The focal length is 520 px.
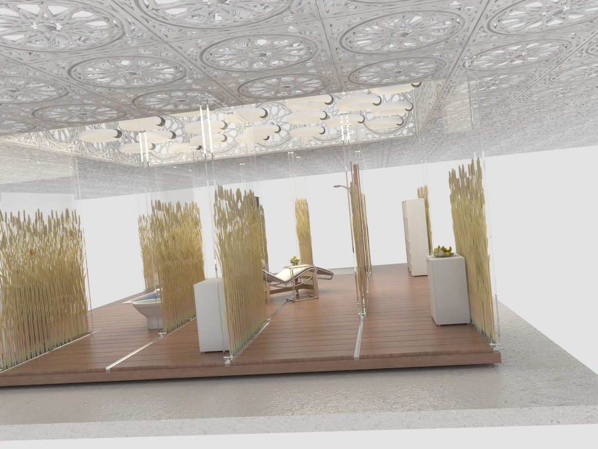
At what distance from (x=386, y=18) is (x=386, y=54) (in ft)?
3.03

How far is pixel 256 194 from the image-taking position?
21.9 ft

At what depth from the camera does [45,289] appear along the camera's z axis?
6.23 meters

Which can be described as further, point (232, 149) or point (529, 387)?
point (232, 149)

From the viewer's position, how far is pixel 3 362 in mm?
5459

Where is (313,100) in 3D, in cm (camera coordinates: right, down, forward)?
(21, -180, 756)

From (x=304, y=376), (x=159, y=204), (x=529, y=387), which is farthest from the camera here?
(x=159, y=204)

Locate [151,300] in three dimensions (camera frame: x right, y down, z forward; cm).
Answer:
(-210, 108, 736)

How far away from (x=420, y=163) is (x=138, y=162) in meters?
6.22

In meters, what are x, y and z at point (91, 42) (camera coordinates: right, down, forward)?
(-1.58, -1.38, 3.95)

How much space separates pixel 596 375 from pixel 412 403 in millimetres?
1574

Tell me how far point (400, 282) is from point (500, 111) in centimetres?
338

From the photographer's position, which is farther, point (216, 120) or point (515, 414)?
point (216, 120)

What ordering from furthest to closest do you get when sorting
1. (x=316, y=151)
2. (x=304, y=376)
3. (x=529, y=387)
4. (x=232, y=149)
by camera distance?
(x=316, y=151), (x=232, y=149), (x=304, y=376), (x=529, y=387)

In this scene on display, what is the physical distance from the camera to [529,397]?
152 inches

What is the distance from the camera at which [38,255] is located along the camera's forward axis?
6170 mm

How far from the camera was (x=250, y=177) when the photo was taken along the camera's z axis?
6.43m

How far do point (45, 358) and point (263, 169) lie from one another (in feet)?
31.9

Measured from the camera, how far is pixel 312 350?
515 cm

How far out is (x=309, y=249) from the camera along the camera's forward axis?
1113 cm

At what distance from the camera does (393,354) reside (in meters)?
4.77

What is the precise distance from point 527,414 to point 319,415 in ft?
4.88

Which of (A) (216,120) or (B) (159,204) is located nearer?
(A) (216,120)
